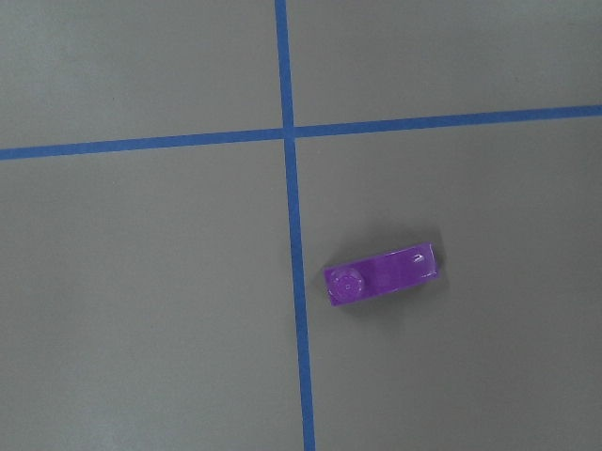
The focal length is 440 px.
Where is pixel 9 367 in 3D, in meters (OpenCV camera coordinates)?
(-0.258, 0.124, 0.385)

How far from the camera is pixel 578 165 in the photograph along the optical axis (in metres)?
0.377

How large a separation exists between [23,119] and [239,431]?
0.338 meters

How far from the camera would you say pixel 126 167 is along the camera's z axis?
38.9 centimetres

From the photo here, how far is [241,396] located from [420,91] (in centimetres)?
30.8

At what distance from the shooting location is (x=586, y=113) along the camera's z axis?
378 millimetres

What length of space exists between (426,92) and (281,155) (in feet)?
0.453

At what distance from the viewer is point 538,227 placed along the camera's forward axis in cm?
37.6

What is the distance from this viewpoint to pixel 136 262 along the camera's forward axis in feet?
1.264

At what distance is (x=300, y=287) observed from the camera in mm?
381

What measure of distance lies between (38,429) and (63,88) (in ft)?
0.998

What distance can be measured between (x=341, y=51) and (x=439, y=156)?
0.127 metres

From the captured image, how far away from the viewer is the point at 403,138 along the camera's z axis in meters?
0.382

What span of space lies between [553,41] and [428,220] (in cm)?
19.2

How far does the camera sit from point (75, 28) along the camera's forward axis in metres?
0.394

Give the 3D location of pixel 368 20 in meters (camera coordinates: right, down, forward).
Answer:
(0.059, -0.184, 0.387)

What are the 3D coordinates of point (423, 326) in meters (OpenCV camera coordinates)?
(0.105, 0.085, 0.376)

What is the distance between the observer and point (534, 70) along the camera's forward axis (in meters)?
0.381
